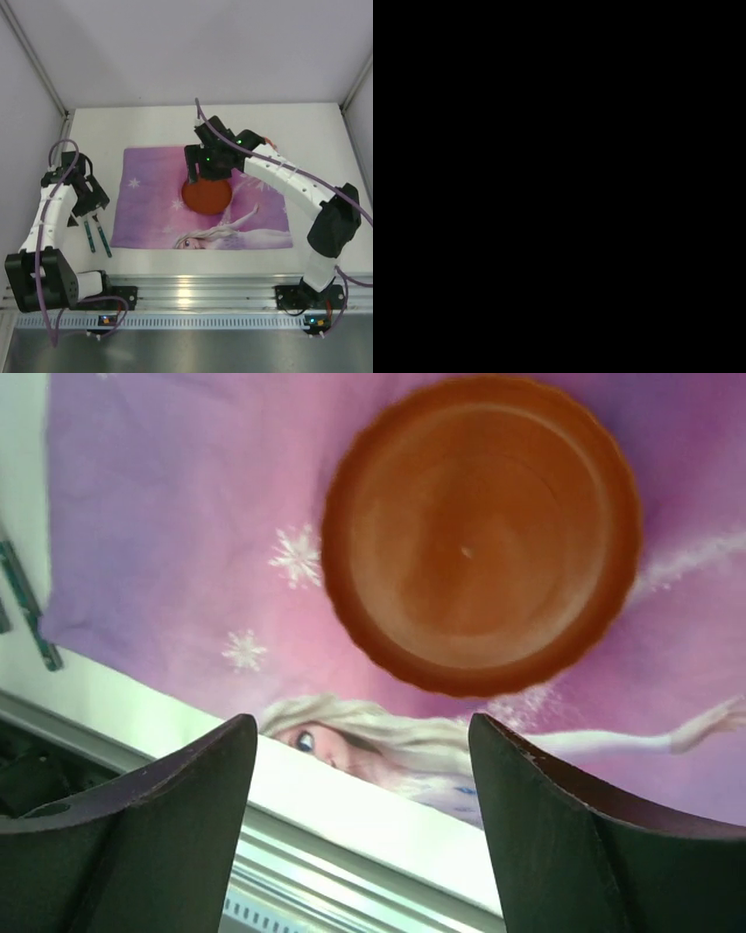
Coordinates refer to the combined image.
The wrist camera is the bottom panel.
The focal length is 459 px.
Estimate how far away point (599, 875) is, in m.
0.07
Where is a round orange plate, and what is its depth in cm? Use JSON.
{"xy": [480, 534], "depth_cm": 26.4}
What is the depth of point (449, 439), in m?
0.25
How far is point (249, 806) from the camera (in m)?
0.41
